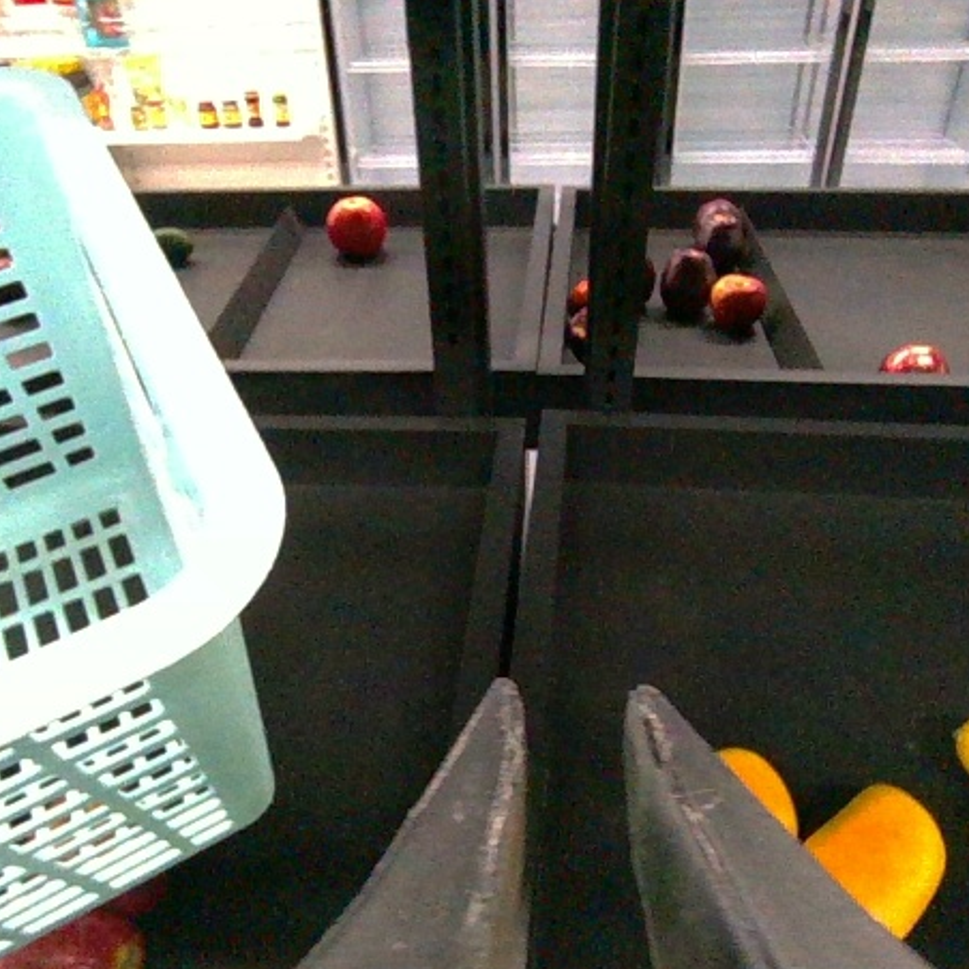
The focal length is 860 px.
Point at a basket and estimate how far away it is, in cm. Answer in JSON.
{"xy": [28, 554], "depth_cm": 42.8}
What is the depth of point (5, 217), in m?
0.34
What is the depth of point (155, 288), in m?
0.24
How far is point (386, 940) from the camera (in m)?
0.06
